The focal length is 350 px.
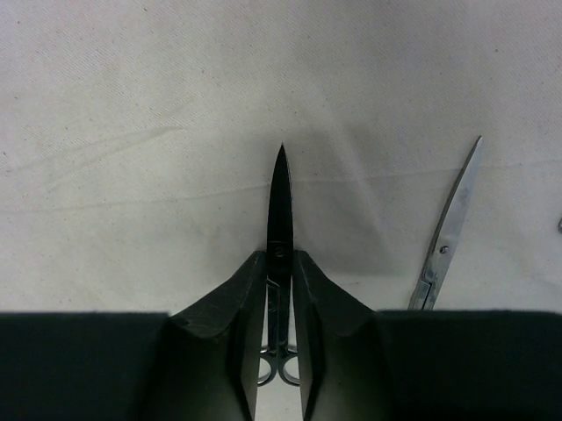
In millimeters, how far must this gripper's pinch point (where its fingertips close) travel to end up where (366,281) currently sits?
43

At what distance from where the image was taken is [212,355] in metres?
0.047

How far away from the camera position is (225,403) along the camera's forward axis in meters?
0.063

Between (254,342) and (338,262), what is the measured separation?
2.42 inches

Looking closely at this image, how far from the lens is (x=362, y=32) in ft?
0.341

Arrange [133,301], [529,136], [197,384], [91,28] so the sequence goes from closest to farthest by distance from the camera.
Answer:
[197,384]
[91,28]
[529,136]
[133,301]

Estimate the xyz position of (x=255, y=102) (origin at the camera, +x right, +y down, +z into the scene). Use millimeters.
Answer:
(-8, -35, 113)

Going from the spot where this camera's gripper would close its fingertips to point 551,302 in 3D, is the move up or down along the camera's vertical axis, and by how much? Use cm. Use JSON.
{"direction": "down", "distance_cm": 2.5}

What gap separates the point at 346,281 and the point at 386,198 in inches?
1.67

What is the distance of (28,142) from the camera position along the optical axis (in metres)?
0.117

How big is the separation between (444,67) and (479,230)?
6.8cm

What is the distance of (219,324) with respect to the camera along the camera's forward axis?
7.1 centimetres

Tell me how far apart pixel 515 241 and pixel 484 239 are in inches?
0.56

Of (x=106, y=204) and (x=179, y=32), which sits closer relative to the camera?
(x=179, y=32)

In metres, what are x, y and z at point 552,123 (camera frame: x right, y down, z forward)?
(0.096, -0.030, 0.119)

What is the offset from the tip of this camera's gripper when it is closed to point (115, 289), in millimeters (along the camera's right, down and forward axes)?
(-68, 16, 0)

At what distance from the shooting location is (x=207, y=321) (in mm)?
72

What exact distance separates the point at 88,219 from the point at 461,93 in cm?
14.2

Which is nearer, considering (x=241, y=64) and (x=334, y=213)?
(x=241, y=64)

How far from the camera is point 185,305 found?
0.155m

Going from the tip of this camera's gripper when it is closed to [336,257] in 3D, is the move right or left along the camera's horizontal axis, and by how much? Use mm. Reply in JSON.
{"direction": "right", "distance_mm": 27}

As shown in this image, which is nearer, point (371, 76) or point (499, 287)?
point (371, 76)

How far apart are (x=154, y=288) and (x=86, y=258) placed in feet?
0.098

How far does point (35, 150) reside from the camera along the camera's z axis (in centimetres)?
11.8

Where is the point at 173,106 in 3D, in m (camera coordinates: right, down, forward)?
(-0.035, -0.034, 0.113)

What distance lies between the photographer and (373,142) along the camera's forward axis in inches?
4.76

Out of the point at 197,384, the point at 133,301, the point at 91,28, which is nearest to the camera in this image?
the point at 197,384
